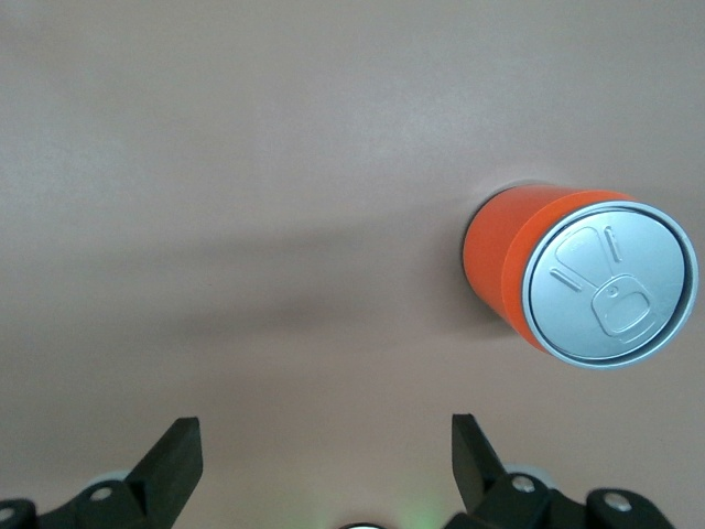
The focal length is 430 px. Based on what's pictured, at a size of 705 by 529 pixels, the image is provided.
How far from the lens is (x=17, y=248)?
1.982 ft

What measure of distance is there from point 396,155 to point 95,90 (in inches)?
15.98

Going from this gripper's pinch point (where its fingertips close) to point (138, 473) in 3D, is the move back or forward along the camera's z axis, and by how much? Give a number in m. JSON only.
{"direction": "back", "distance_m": 0.046}

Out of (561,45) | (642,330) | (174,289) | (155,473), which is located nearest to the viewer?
(155,473)

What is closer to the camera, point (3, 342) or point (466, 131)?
point (466, 131)

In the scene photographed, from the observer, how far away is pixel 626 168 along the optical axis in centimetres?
57.0

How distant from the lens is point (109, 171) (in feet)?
1.901

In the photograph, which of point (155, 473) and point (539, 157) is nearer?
point (155, 473)

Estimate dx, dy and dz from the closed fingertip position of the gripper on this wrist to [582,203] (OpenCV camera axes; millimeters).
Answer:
(222, -118, 230)

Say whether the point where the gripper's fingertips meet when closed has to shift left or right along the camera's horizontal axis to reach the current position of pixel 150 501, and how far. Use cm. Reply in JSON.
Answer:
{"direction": "left", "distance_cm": 4.7}

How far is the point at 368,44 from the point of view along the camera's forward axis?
1.775 ft

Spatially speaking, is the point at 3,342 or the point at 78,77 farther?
the point at 3,342

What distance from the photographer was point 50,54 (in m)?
0.547

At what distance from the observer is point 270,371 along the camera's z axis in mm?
643

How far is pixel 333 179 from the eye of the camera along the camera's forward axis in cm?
57.9

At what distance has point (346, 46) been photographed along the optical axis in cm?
54.2

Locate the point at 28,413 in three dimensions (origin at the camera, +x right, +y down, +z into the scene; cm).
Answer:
(-51.3, 23.2, 66.3)

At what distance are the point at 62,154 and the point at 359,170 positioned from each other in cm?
40.6

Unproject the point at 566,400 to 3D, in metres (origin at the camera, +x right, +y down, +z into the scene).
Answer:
(0.323, 0.205, 0.647)

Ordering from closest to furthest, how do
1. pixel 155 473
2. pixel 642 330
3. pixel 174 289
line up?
pixel 155 473
pixel 642 330
pixel 174 289

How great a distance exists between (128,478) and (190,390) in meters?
0.583

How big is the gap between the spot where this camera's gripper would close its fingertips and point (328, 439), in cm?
54.7

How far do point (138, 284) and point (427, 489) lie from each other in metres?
0.551

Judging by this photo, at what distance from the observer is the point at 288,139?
1.863 ft

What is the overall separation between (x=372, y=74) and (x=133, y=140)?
33.1 centimetres

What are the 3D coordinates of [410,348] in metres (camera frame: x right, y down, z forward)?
(0.082, 0.122, 0.632)

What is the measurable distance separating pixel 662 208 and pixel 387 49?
0.432 meters
